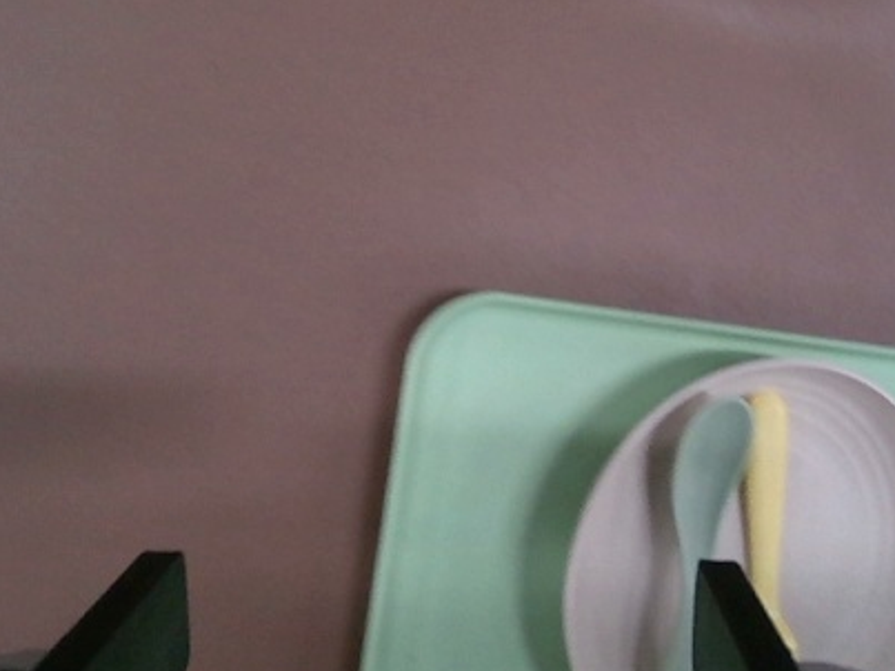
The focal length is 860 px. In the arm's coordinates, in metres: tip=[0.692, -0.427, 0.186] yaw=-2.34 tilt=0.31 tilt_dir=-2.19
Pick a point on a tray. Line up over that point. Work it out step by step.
Tray: at (525, 387)
Where the gripper would land: (329, 423)
Offset right in the image ~ 0.080 m
Offset up in the image ~ 0.009 m
Image right, in the arm's axes = (cos(yaw), sin(yaw)) = (cos(-2.34), sin(-2.34)) = (-0.696, -0.718)
Image up, in the arm's axes = (-sin(yaw), cos(yaw)) = (0.718, -0.696)
Move = offset right * image right + offset up * image up = 0.080 * (-0.696, -0.718) + 0.009 * (0.718, -0.696) = (-0.049, -0.064) m
New position = tip + move = (0.692, -0.427) + (-0.049, -0.064) = (0.643, -0.491) m
Distance to move = sqrt((-0.049)**2 + (-0.064)**2) = 0.081 m
Lined up to begin with (within 0.02 m)? 0.081 >= 0.02, so no
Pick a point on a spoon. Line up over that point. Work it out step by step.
Spoon: at (714, 449)
Where the gripper would land: (329, 423)
Offset right in the image ~ 0.159 m
Offset up in the image ~ -0.020 m
Image right, in the arm's axes = (cos(yaw), sin(yaw)) = (cos(-2.34), sin(-2.34)) = (-0.696, -0.718)
Image up, in the arm's axes = (-sin(yaw), cos(yaw)) = (0.718, -0.696)
Move = offset right * image right + offset up * image up = 0.159 * (-0.696, -0.718) + (-0.020) * (0.718, -0.696) = (-0.125, -0.100) m
New position = tip + move = (0.692, -0.427) + (-0.125, -0.100) = (0.567, -0.527) m
Distance to move = sqrt((-0.125)**2 + (-0.100)**2) = 0.160 m
Lined up to begin with (within 0.02 m)? 0.160 >= 0.02, so no
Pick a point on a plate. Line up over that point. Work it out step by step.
Plate: at (867, 554)
Where the gripper would land: (329, 423)
Offset right in the image ~ 0.247 m
Offset up in the image ~ -0.081 m
Image right, in the arm's axes = (cos(yaw), sin(yaw)) = (cos(-2.34), sin(-2.34)) = (-0.696, -0.718)
Image up, in the arm's axes = (-sin(yaw), cos(yaw)) = (0.718, -0.696)
Move = offset right * image right + offset up * image up = 0.247 * (-0.696, -0.718) + (-0.081) * (0.718, -0.696) = (-0.230, -0.121) m
New position = tip + move = (0.692, -0.427) + (-0.230, -0.121) = (0.462, -0.548) m
Distance to move = sqrt((-0.230)**2 + (-0.121)**2) = 0.260 m
Lined up to begin with (within 0.02 m)? 0.260 >= 0.02, so no
